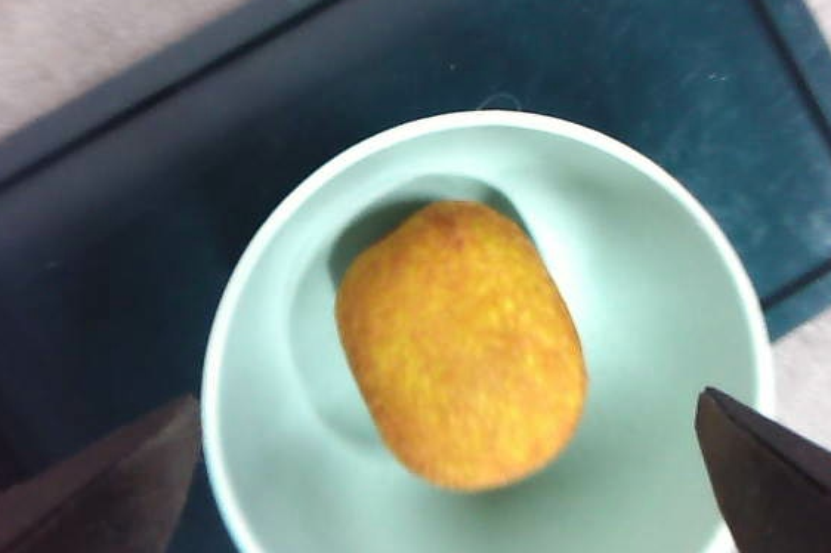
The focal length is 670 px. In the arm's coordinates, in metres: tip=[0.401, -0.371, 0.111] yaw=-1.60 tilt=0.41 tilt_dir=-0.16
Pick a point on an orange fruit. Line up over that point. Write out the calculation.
Orange fruit: pixel (459, 336)
Spot straight below the gripper: (448, 385)
Error right in the image ≈ 0.003 m
Error up in the image ≈ 0.011 m
Image right, in the arm's axes = (cos(yaw), sin(yaw)) = (cos(-1.60), sin(-1.60)) = (-0.029, -1.000)
Image up, in the arm's axes = (-sin(yaw), cos(yaw)) = (1.000, -0.029)
Move = error right × image right + error up × image up = 0.003 × (-0.029, -1.000) + 0.011 × (1.000, -0.029) = (0.011, -0.003) m
Target = tip + move = (0.401, -0.371) + (0.011, -0.003) = (0.412, -0.374) m
Distance to move = √(0.011² + (-0.003)²) = 0.011 m
Lined up before the move (within 0.02 m)? 0.011 < 0.02, so yes
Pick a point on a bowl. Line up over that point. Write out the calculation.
Bowl: pixel (330, 522)
Spot straight below the gripper: (448, 385)
Error right in the image ≈ -0.028 m
Error up in the image ≈ -0.035 m
Image right, in the arm's axes = (cos(yaw), sin(yaw)) = (cos(-1.60), sin(-1.60)) = (-0.029, -1.000)
Image up, in the arm's axes = (-sin(yaw), cos(yaw)) = (1.000, -0.029)
Move = error right × image right + error up × image up = -0.028 × (-0.029, -1.000) + (-0.035) × (1.000, -0.029) = (-0.034, 0.029) m
Target = tip + move = (0.401, -0.371) + (-0.034, 0.029) = (0.367, -0.342) m
Distance to move = √((-0.034)² + 0.029²) = 0.045 m
Lined up before the move (within 0.02 m)? 0.045 ≥ 0.02, so no
